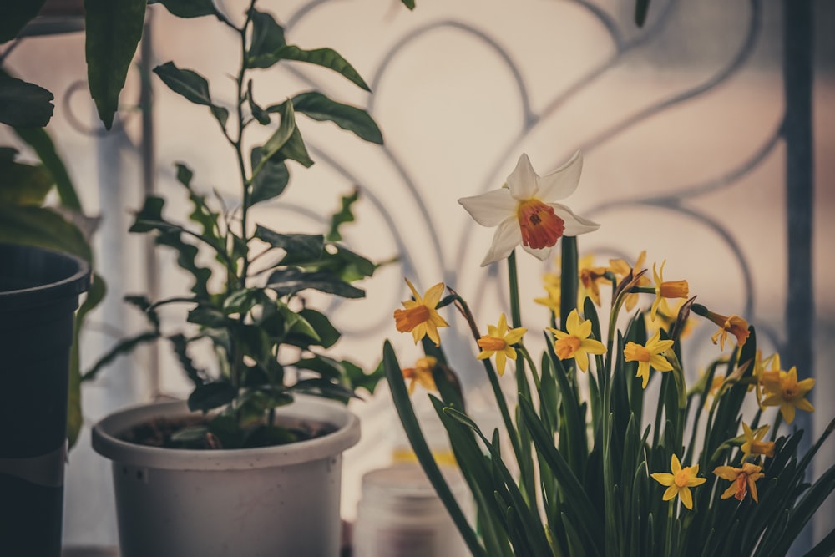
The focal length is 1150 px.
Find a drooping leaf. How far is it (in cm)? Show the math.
Position in the image: (336, 114)
Edge pixels: (270, 106), (382, 133)
Span in the image = √((382 - 270)² + (133 - 106)²) = 115 px
True span ≈ 8.0 cm
Distance from the camera = focal length · true span / span in the image = 1150 · 8.0 / 115 = 80.0 cm
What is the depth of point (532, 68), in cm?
104.1
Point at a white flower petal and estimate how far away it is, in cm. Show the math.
Position in the image: (490, 206)
Edge pixels: (464, 208), (516, 205)
Span in the image = √((516 - 464)² + (208 - 205)²) = 52 px
True span ≈ 3.2 cm
Distance from the camera = focal length · true span / span in the image = 1150 · 3.2 / 52 = 70.8 cm
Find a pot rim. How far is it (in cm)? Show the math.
Position in the image: (227, 455)
Edge pixels: (92, 443), (357, 432)
Span in the image = √((357 - 92)² + (443 - 432)²) = 265 px
True span ≈ 18.3 cm
Distance from the camera = focal length · true span / span in the image = 1150 · 18.3 / 265 = 79.4 cm
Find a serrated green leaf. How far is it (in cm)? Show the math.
Position in the image: (311, 281)
Edge pixels: (268, 279), (364, 291)
Span in the image = √((364 - 268)² + (291 - 279)²) = 97 px
True span ≈ 6.8 cm
Distance from the camera = focal length · true span / span in the image = 1150 · 6.8 / 97 = 80.6 cm
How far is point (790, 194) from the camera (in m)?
1.010
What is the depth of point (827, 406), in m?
1.013
